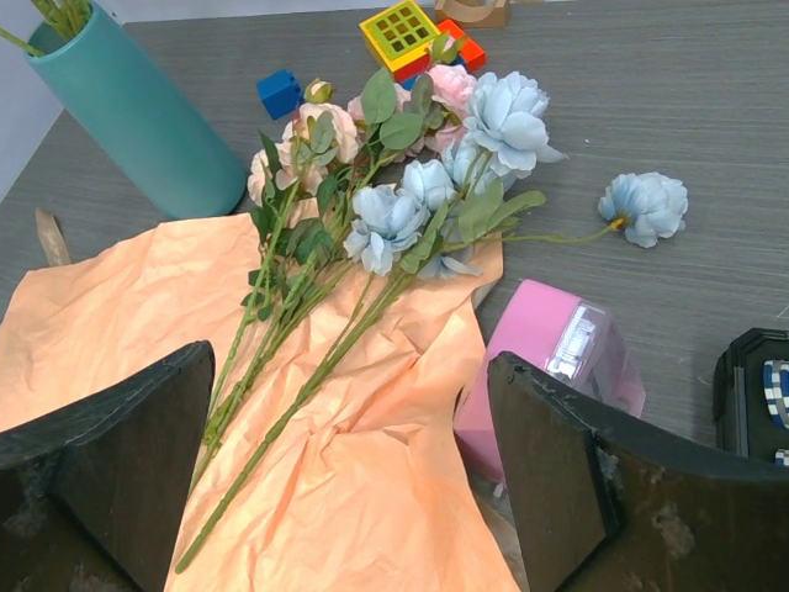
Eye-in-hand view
Operator: Which way, right or left, would I slide the gripper in a photo edit to move it toward the vase?
A. right
B. left
Robot: B
Operator: If this photo were rotated 90 degrees counterclockwise, would the pink box @ 556,329 end up nearer the bottom or top?
A. bottom
B. top
Robot: B
Operator: Should someone push the vase rightward, as the camera sees it, to bring it within the gripper's reach?
A. yes
B. no
Robot: A
